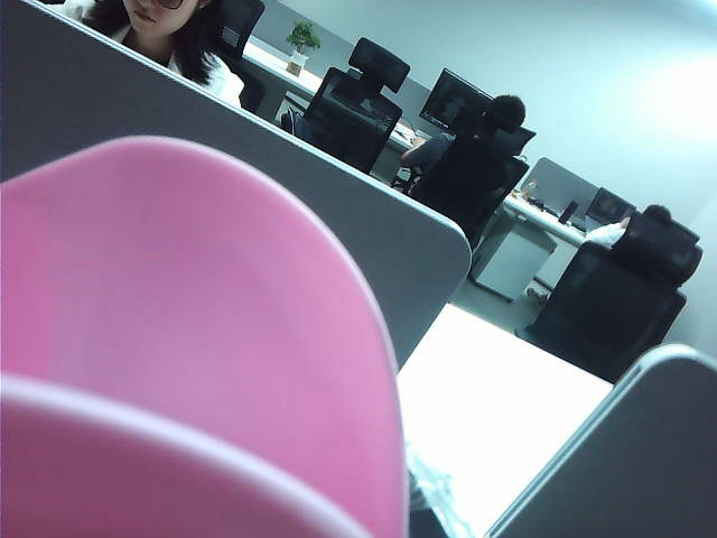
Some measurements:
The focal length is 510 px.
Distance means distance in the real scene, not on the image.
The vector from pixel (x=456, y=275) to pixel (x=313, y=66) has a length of 3.63 m.
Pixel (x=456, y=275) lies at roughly 0.42 m from the camera.
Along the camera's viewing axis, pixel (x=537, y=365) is 1.20 m out.
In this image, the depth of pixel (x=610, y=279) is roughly 1.84 m.
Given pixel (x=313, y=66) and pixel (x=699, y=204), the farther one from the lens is pixel (x=699, y=204).
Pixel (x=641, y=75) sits 4.20 m from the camera.
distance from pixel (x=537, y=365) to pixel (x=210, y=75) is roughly 0.97 m
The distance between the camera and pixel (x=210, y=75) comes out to 1.05 m.
